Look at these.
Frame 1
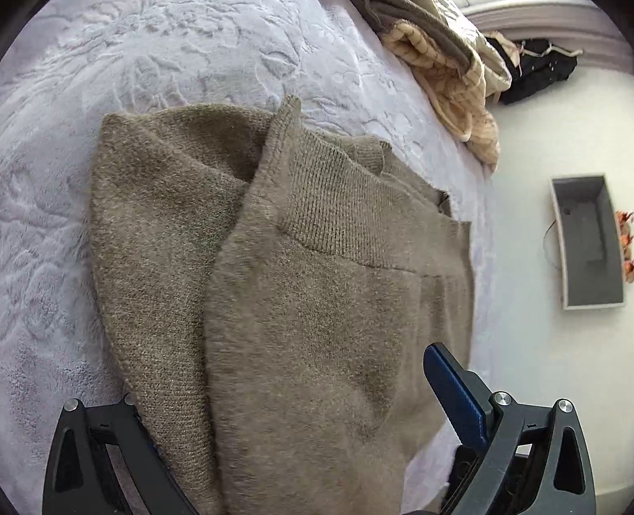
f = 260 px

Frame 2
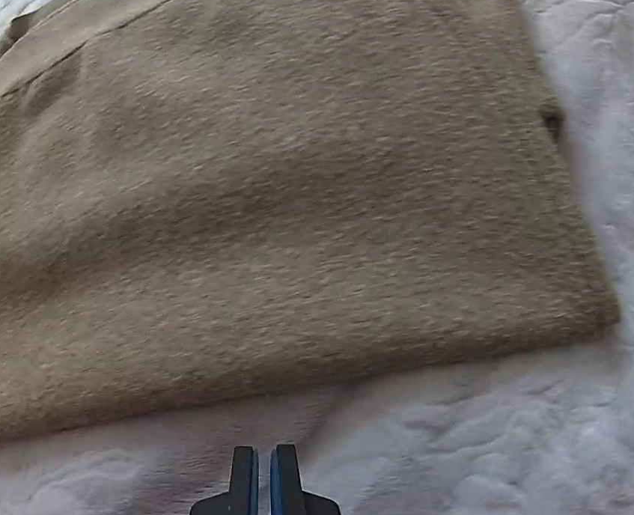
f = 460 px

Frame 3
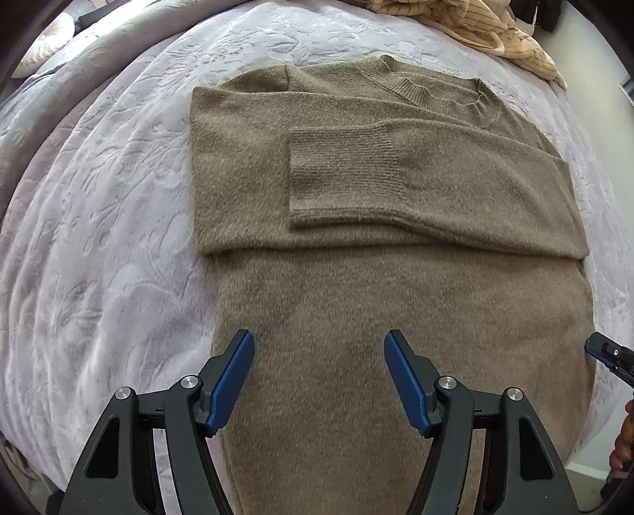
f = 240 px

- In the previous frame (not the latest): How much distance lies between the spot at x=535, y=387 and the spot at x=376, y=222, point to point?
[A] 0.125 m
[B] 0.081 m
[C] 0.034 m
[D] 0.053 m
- [B] 0.081 m
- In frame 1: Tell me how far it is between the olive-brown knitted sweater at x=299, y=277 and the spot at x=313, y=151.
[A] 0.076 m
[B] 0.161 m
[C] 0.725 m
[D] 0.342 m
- [A] 0.076 m
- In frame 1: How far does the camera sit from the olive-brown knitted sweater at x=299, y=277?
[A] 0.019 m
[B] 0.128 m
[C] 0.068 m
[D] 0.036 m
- [B] 0.128 m
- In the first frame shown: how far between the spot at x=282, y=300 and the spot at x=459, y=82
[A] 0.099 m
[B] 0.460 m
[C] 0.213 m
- [B] 0.460 m
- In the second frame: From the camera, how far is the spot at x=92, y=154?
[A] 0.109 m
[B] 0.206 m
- [B] 0.206 m
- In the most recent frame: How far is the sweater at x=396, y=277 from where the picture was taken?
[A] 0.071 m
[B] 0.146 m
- [B] 0.146 m
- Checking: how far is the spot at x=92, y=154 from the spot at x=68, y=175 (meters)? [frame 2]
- 0.017 m.
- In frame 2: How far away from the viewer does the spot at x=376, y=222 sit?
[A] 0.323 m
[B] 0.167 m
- [B] 0.167 m
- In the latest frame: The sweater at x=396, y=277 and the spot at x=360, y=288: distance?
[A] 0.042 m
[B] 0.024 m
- [B] 0.024 m
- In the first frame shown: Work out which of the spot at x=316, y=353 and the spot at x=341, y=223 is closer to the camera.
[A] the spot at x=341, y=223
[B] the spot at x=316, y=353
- [B] the spot at x=316, y=353
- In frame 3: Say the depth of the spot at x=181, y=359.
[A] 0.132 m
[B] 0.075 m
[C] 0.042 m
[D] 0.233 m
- [A] 0.132 m
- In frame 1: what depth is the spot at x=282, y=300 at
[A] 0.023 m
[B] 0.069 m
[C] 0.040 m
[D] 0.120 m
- [D] 0.120 m
